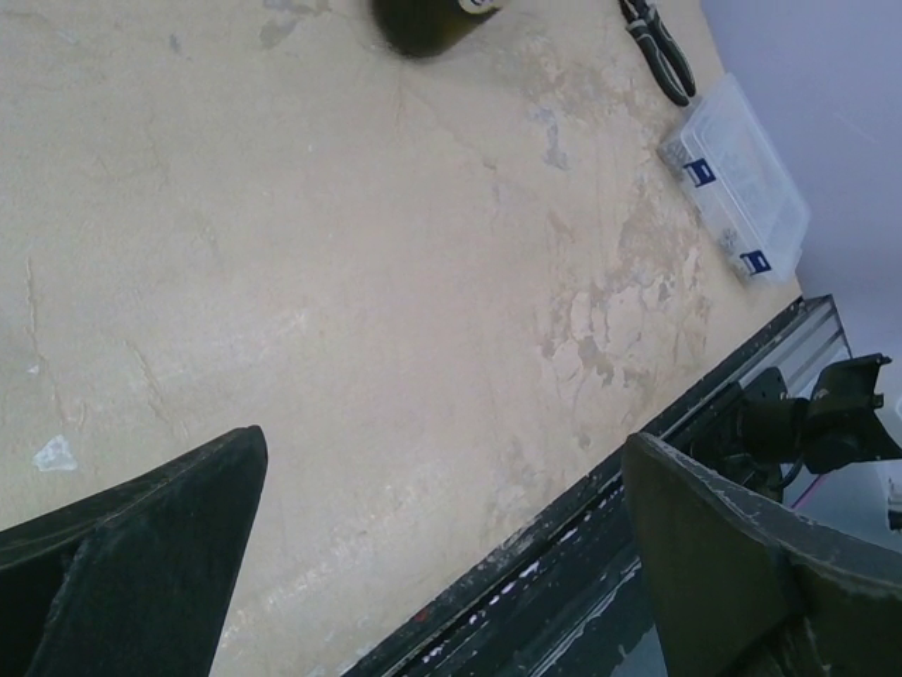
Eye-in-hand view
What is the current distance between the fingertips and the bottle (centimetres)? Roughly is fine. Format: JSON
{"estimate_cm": 38}
